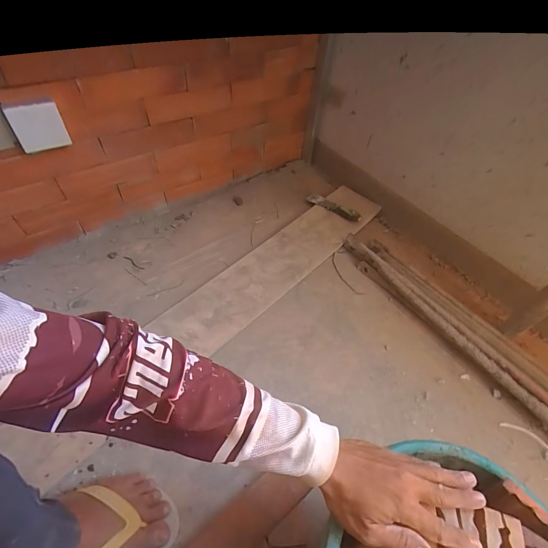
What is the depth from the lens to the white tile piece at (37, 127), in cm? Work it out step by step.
Edge pixels: (2, 108), (71, 144)
Real span across the view ≈ 15.3 cm
Span in the image = √((71 − 2)² + (144 − 108)²) = 78 px
Focal length ≈ 320 px
Distance = focal length × real span / span in the image = 320 × 15.3 / 78 = 62.8 cm
